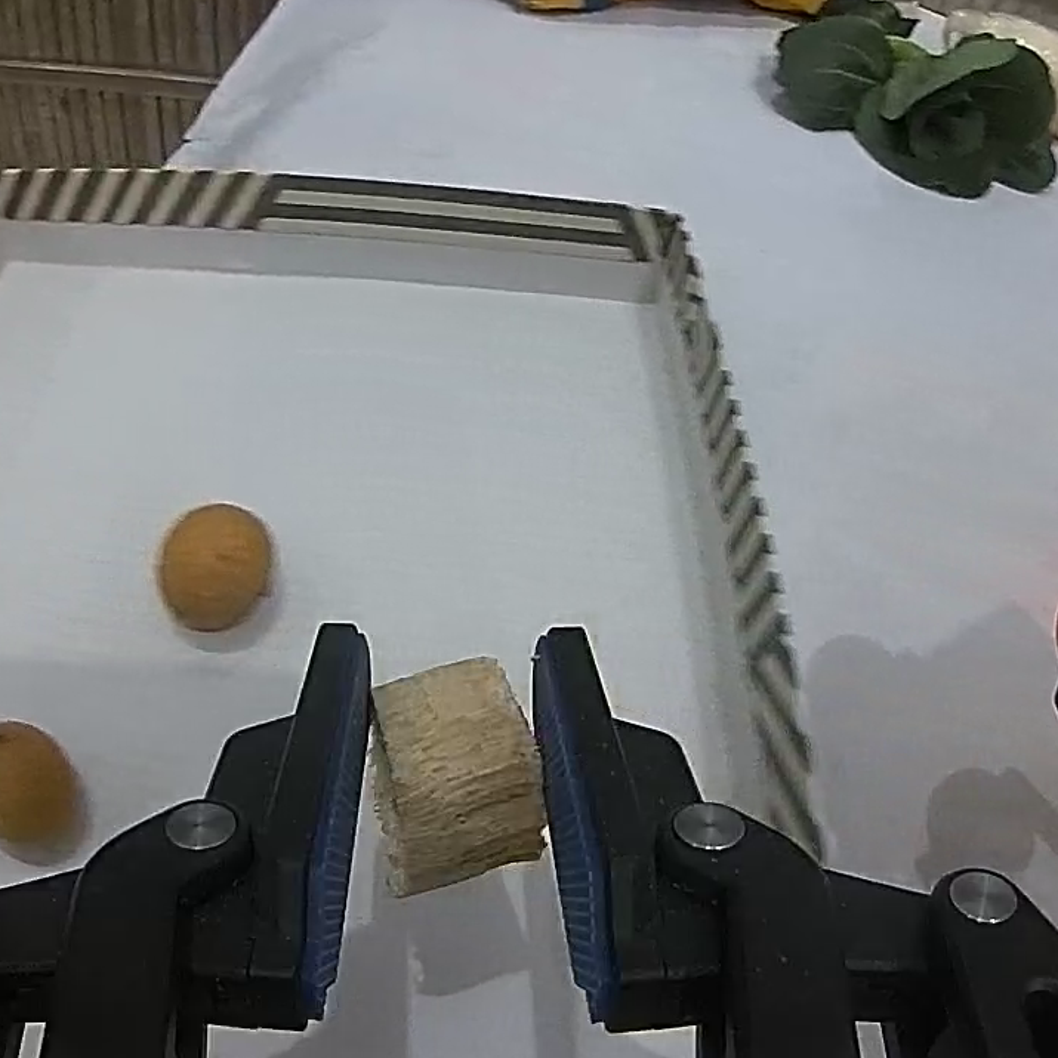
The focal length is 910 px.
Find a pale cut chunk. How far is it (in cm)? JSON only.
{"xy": [460, 807], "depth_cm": 10.9}
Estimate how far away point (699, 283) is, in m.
0.254
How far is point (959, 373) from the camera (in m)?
0.290
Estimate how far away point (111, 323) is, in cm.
26.4
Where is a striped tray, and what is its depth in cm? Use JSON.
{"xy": [608, 252], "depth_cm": 27.2}
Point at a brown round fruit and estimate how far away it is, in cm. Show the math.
Pixel: (215, 560)
Endpoints: (213, 505), (213, 631)
Apparent size = 631 - 505 = 126 px
Actual size ≈ 2.8 cm
Depth = focal length * actual size / apparent size = 910 * 2.8 / 126 = 20.2 cm
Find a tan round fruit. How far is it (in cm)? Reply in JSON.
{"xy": [17, 786], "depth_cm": 15.0}
